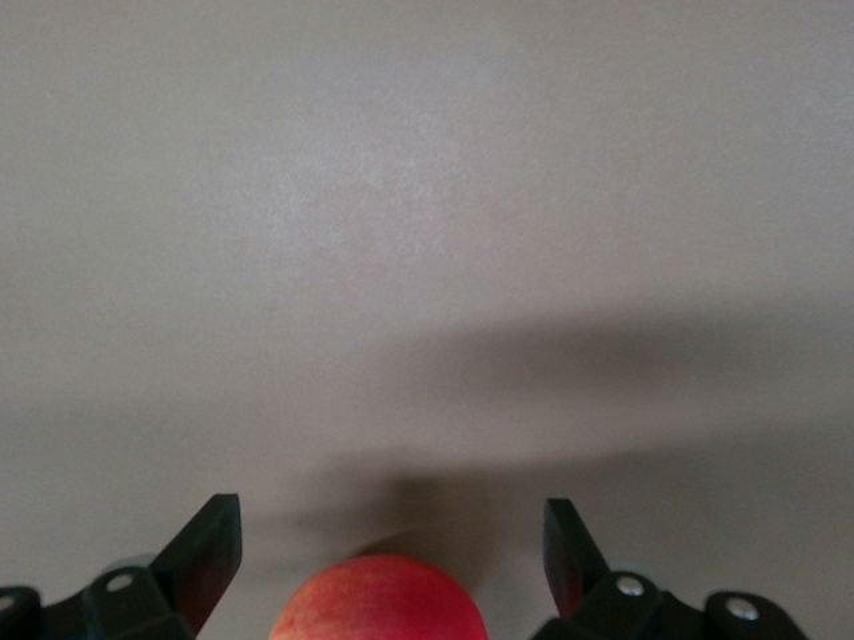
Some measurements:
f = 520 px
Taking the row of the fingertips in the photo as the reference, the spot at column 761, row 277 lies above it.
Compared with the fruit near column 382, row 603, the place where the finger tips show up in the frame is higher.
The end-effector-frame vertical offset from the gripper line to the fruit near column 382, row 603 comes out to 1.2 inches down.
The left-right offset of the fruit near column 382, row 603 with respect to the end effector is 0.2 inches left.
